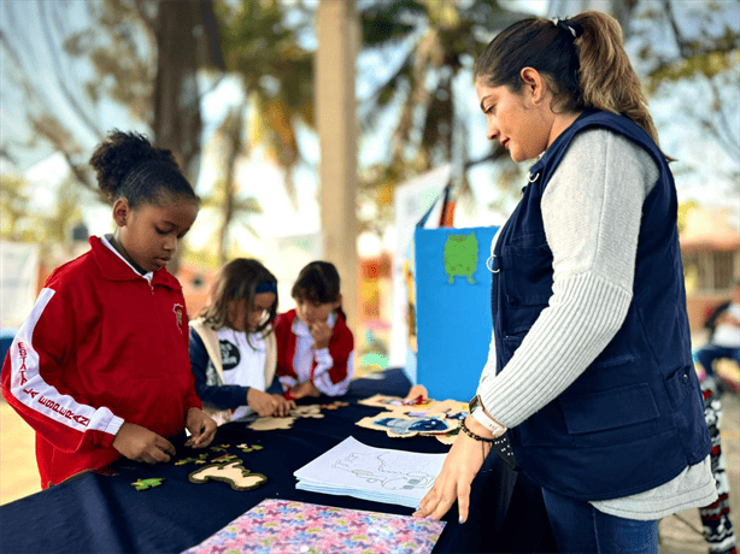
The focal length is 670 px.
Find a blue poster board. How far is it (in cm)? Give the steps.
Pixel: (452, 308)
Endpoints: (450, 398), (454, 229)
Apparent size = sqrt((454 - 450)^2 + (398 - 229)^2) = 169 px
Physical size: about 50.9 cm
Distance = focal length * physical size / apparent size = 670 * 50.9 / 169 = 201.8 cm
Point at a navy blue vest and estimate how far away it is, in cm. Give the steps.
Pixel: (629, 372)
Endpoints: (582, 116), (622, 495)
Apparent size = sqrt((622 - 582)^2 + (495 - 116)^2) = 381 px
Physical size: about 61.2 cm
Distance = focal length * physical size / apparent size = 670 * 61.2 / 381 = 107.6 cm
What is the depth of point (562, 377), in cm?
102.6
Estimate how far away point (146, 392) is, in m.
1.57
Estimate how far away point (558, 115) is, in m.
1.16
